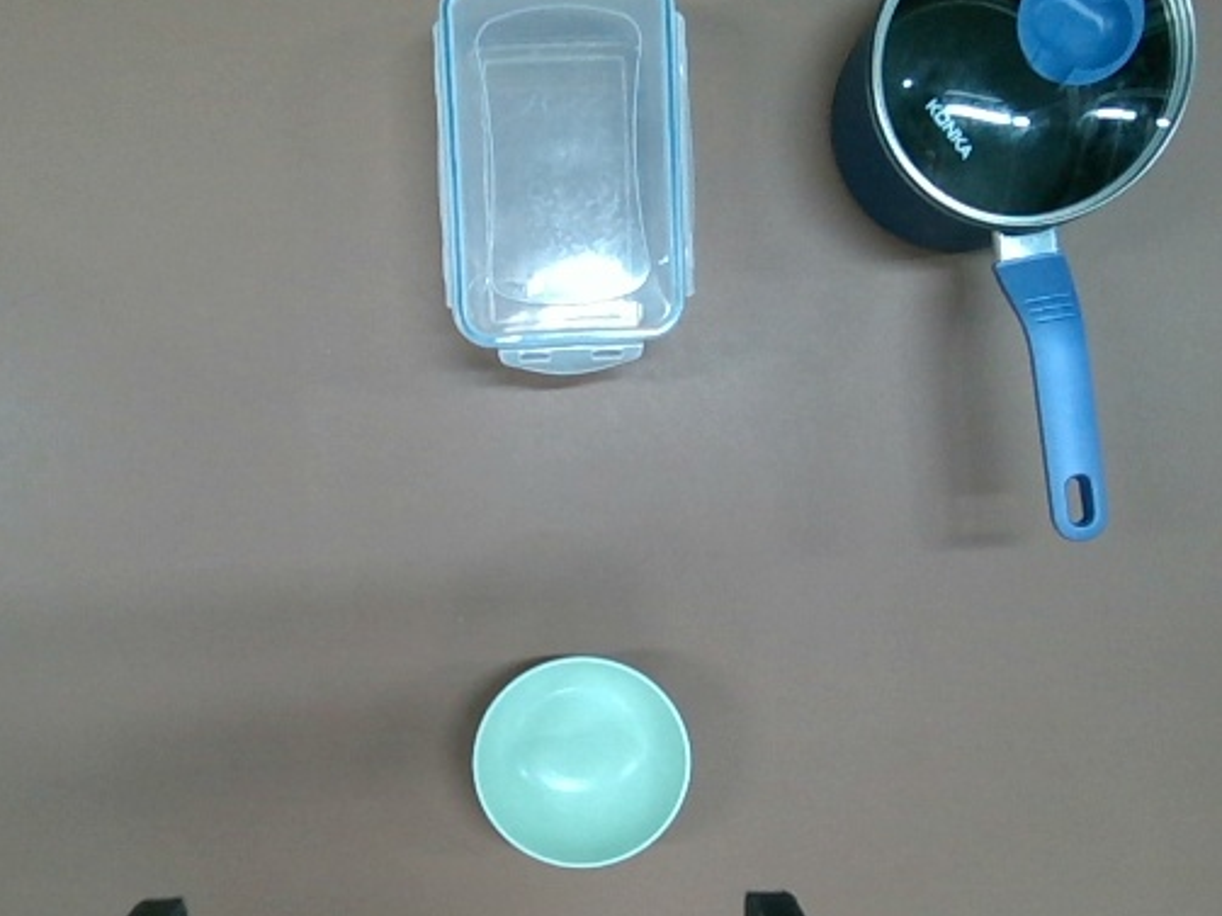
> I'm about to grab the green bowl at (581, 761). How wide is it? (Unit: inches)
Approx. 5 inches
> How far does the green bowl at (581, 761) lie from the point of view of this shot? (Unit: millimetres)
Approx. 635 millimetres
